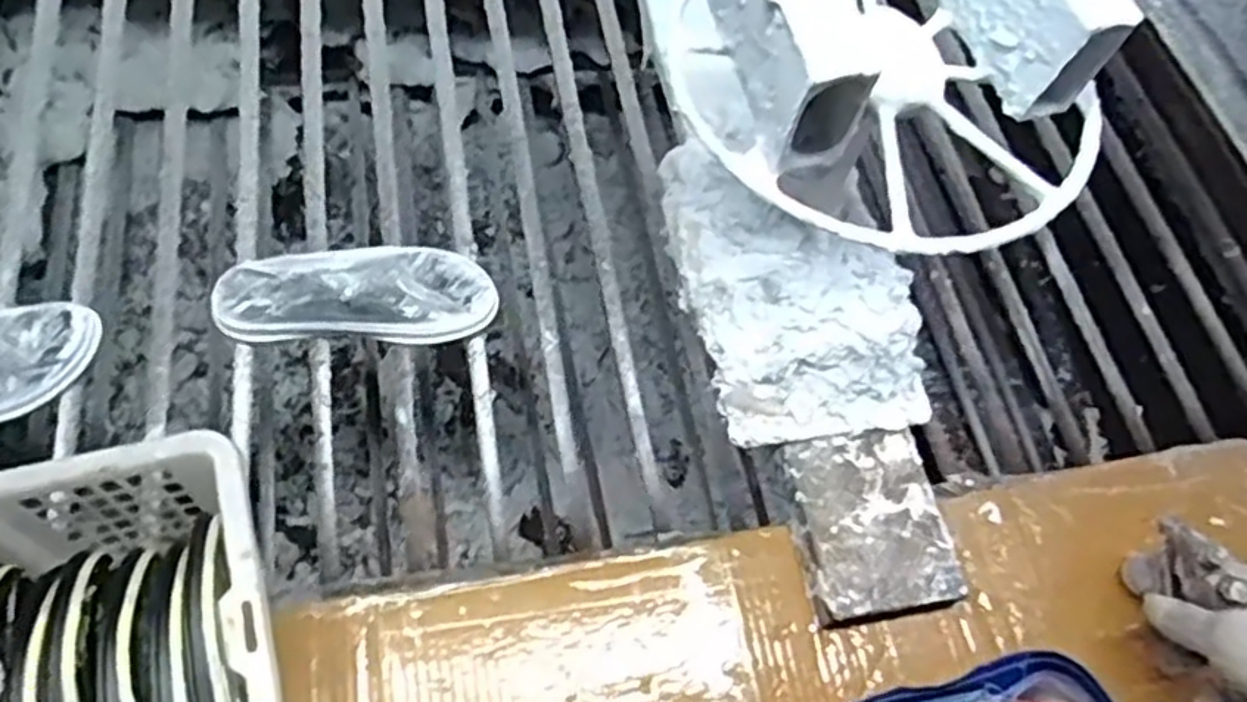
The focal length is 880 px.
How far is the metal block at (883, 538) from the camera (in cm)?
68.0
